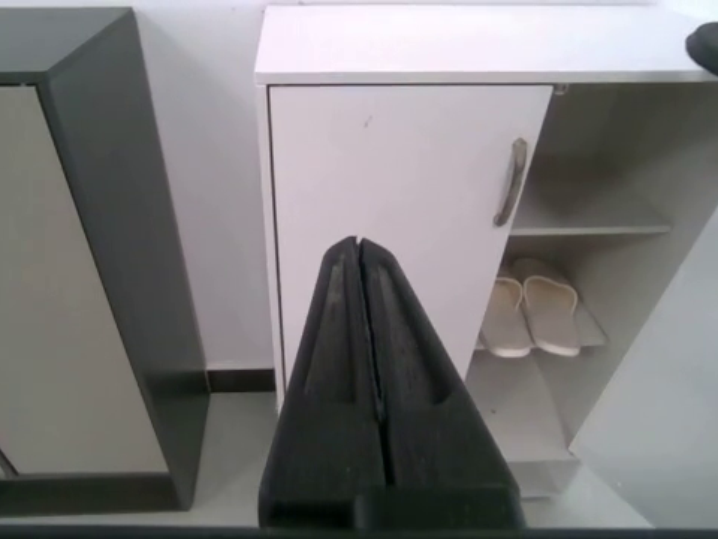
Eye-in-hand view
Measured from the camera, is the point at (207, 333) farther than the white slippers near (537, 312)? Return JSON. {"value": true}
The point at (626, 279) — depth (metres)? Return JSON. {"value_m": 0.681}
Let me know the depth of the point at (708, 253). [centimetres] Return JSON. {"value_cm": 55.2}
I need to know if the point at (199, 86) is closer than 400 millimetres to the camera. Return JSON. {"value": false}
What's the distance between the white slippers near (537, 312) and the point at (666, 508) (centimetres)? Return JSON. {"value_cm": 30.7}
